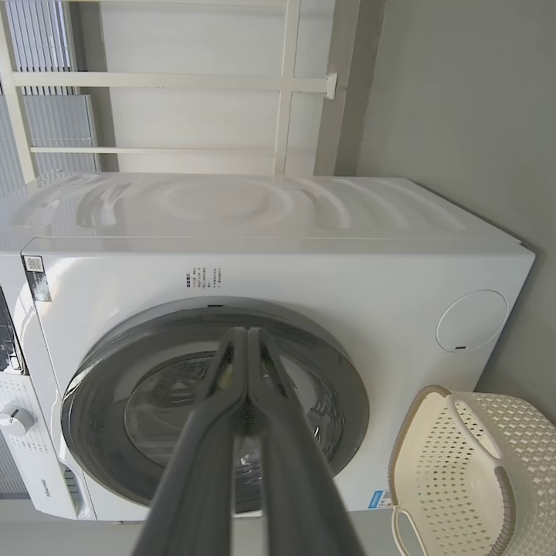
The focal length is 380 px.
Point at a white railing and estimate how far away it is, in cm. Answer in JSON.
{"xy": [286, 83], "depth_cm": 102.3}
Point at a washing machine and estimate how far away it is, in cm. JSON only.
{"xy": [110, 267], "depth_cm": 45.5}
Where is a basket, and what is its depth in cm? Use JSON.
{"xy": [519, 503], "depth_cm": 37.9}
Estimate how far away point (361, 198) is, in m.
0.642
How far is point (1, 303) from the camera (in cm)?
47.8
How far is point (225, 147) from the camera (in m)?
1.159
